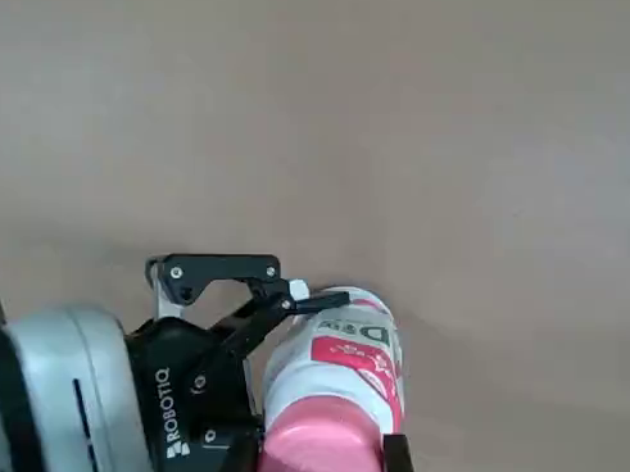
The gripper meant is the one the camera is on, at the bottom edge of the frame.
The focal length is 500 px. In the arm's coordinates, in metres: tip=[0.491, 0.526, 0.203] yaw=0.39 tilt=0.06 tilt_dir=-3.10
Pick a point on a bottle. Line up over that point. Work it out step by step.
Bottle: pixel (332, 381)
Where the gripper would land: (323, 454)
Gap right in the image ≈ 0.002 m
Gap up in the image ≈ 0.018 m
Image right, in the arm's axes = (cos(yaw), sin(yaw)) = (cos(0.39), sin(0.39)) = (0.925, 0.380)
Image up, in the arm's axes = (-sin(yaw), cos(yaw)) = (-0.380, 0.925)
Move = gap right * image right + gap up * image up = 0.002 * (0.925, 0.380) + 0.018 * (-0.380, 0.925) = (-0.005, 0.017) m
Goal = tip + move = (0.491, 0.526) + (-0.005, 0.017) = (0.486, 0.543) m
Length of the move = sqrt((-0.005)^2 + 0.017^2) = 0.018 m
Lined up already (within 0.02 m)? 0.018 < 0.02, so yes
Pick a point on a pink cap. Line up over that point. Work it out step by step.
Pink cap: pixel (321, 461)
Where the gripper would land: (323, 454)
Gap right in the image ≈ 0.001 m
Gap up in the image ≈ 0.003 m
Image right, in the arm's axes = (cos(yaw), sin(yaw)) = (cos(0.39), sin(0.39)) = (0.925, 0.380)
Image up, in the arm's axes = (-sin(yaw), cos(yaw)) = (-0.380, 0.925)
Move = gap right * image right + gap up * image up = 0.001 * (0.925, 0.380) + 0.003 * (-0.380, 0.925) = (0.000, 0.003) m
Goal = tip + move = (0.491, 0.526) + (0.000, 0.003) = (0.491, 0.529) m
Length of the move = sqrt(0.000^2 + 0.003^2) = 0.003 m
Lined up already (within 0.02 m)? 0.003 < 0.02, so yes
